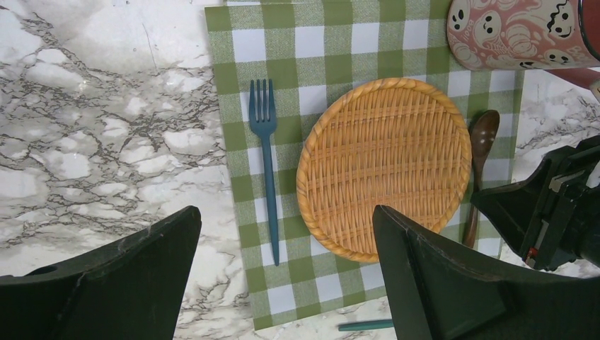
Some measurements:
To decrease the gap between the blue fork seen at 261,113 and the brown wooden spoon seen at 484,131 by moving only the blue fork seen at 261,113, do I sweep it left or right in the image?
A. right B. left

A

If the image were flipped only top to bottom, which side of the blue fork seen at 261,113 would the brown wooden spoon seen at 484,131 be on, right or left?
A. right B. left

A

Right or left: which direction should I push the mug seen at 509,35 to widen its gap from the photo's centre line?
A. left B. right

B

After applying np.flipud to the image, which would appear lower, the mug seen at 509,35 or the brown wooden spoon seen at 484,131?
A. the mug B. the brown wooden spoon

A

